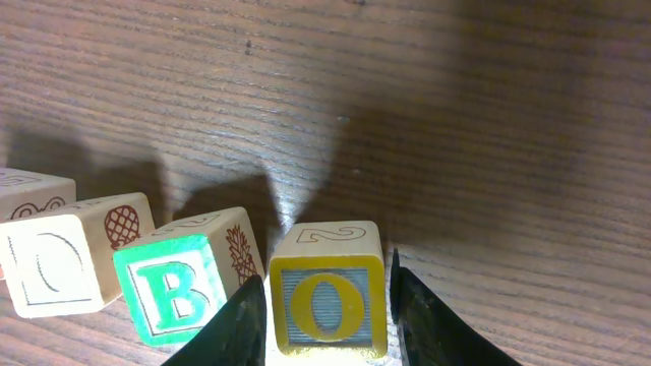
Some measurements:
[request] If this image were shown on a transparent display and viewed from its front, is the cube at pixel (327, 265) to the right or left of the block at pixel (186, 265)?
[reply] right
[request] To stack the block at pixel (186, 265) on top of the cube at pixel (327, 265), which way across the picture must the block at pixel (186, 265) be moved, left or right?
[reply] right
